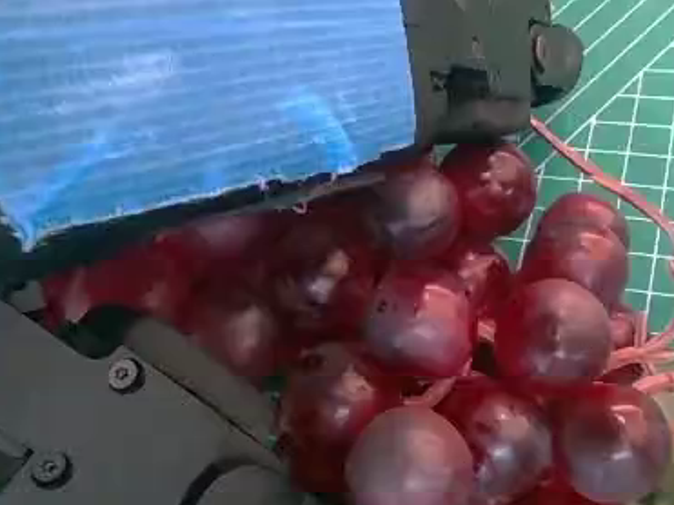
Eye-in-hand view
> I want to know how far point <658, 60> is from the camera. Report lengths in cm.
Approx. 18.6 centimeters.
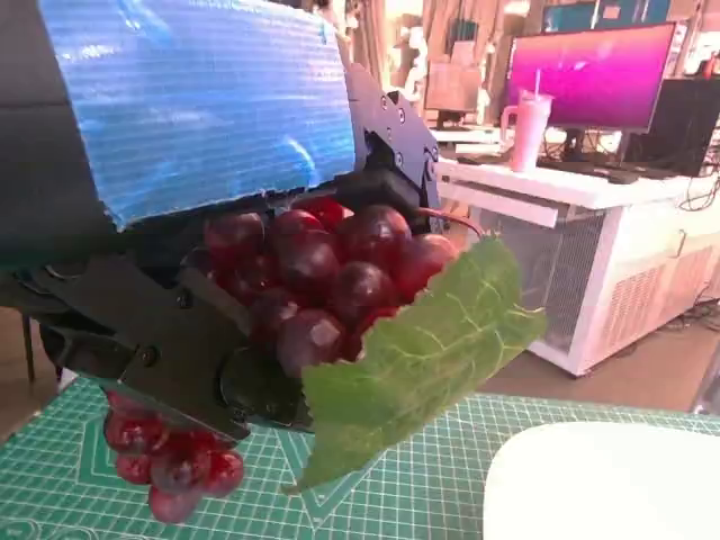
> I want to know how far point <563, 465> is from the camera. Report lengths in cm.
Approx. 26.8 centimeters.
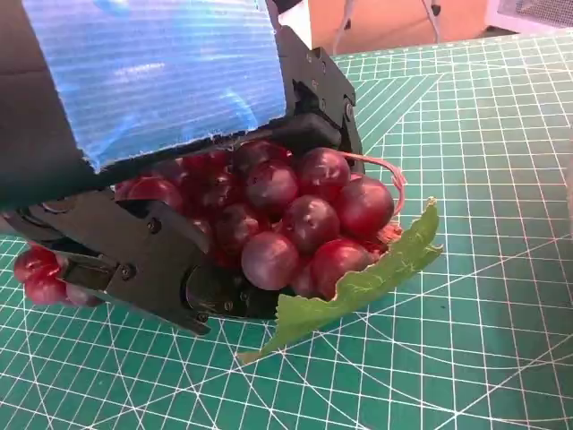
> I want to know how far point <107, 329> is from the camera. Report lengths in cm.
Approx. 15.2 centimeters.
